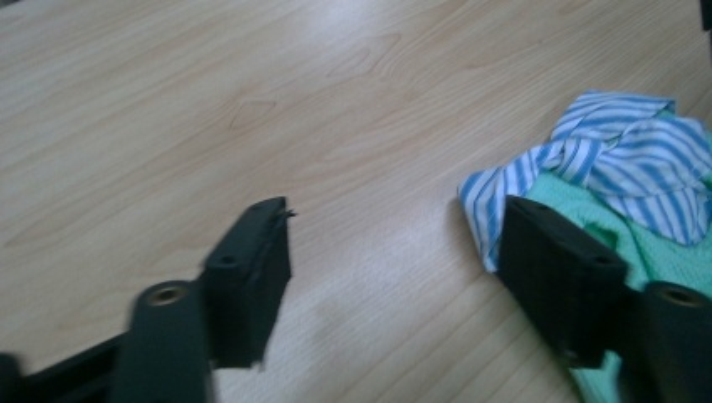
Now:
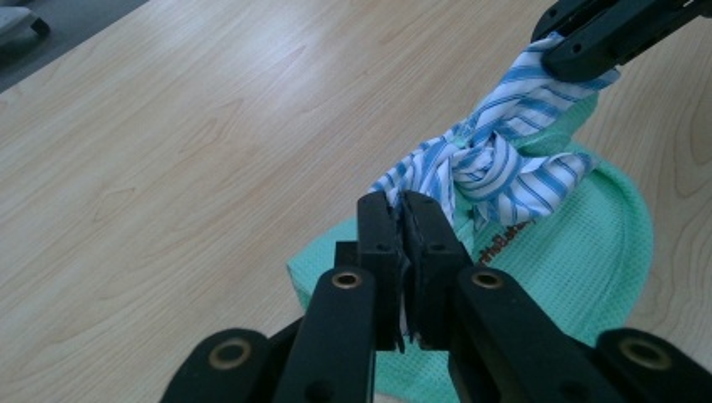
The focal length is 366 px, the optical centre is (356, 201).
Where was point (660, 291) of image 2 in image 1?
out of view
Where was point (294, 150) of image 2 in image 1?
[457, 107]
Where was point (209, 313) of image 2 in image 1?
[354, 260]
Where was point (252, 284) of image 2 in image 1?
[404, 241]
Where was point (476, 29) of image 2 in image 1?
[673, 22]
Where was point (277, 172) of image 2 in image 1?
[437, 126]
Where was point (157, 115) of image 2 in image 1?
[303, 27]
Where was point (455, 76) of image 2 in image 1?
[644, 71]
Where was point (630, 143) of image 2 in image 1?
out of view
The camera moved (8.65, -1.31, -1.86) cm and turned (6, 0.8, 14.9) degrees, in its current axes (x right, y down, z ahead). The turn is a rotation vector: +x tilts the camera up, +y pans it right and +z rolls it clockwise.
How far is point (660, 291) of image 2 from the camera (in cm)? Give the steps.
Same point in image 1: out of view, so can't triangulate
Depth: about 18.0 cm
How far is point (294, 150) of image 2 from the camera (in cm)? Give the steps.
Same point in image 1: (457, 107)
Lens distortion: small
Without the rotation = (457, 107) rotated by (-6, -0.8, -14.9) degrees = (427, 125)
Parallax in x = 427 - 294 = 133 px
Pixels from centre = 427 - 356 = 71 px
Depth = (focal length * move right - pixels from centre * move ahead) / parallax = (366 * 8.65 - 71 * (-1.86)) / 133 = (3165.9 - (-132.06)) / 133 = 3297.96 / 133 = 24.8 cm
